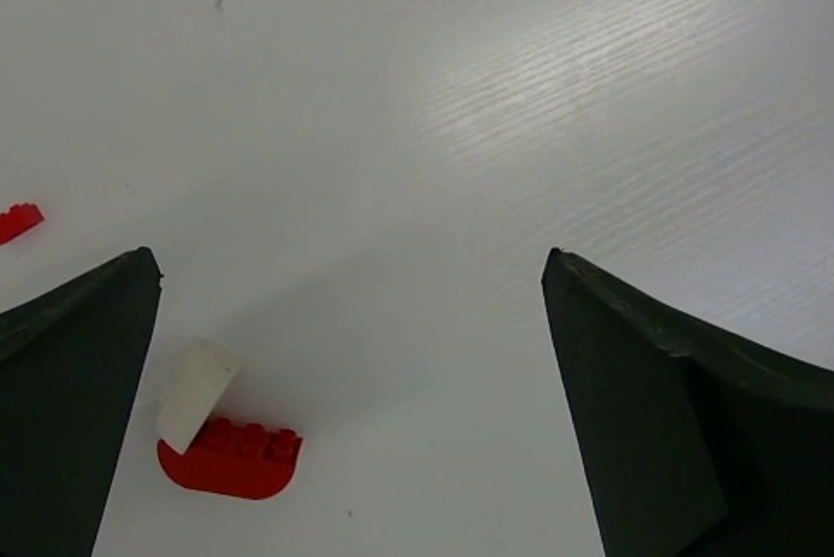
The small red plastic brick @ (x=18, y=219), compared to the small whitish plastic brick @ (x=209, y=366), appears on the left side in the image.
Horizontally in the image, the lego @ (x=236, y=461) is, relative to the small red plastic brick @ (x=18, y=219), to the right.
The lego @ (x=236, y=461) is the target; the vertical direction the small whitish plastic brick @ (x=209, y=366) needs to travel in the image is down.
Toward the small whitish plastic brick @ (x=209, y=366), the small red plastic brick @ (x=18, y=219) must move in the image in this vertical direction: down.
